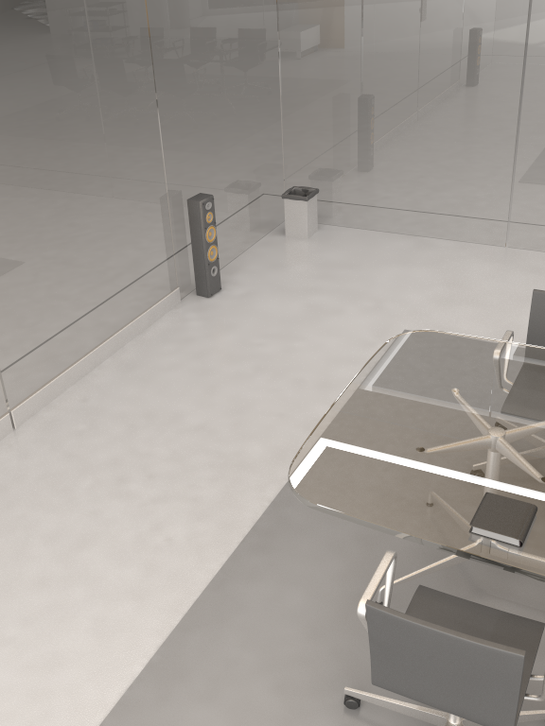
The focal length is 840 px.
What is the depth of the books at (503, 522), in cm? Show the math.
Edges: (476, 511), (530, 527)
Actual span ≈ 17.7 cm
Span in the image = √((530 − 476)² + (527 − 511)²) = 56 px
Distance from the camera = focal length × actual span / span in the image = 840 × 17.7 / 56 = 265.5 cm
